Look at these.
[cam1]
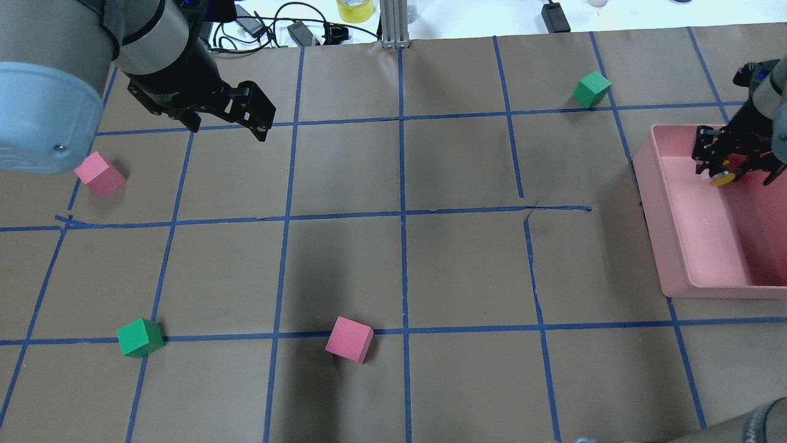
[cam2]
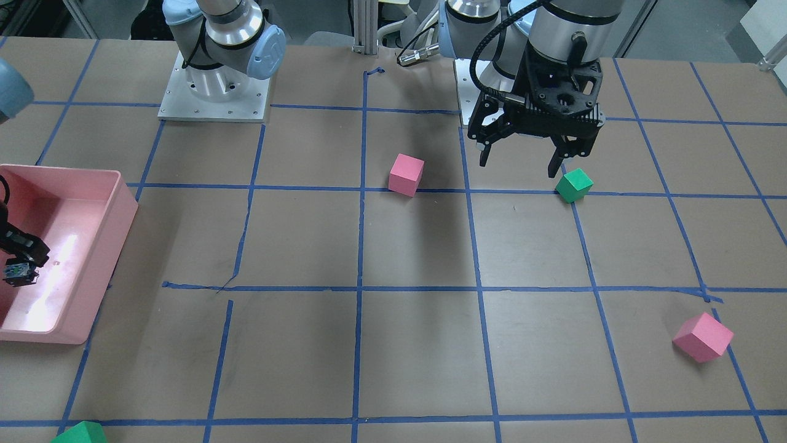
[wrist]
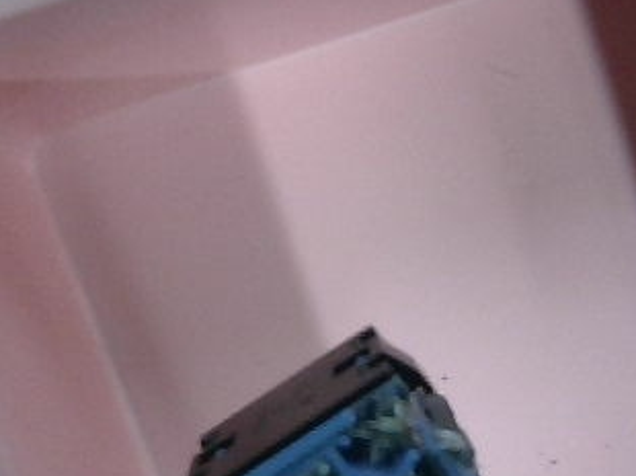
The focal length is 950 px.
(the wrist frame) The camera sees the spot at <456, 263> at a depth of 0.27 m.
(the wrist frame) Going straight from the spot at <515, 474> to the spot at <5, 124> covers 0.17 m.
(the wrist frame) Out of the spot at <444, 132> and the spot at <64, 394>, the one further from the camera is the spot at <444, 132>.
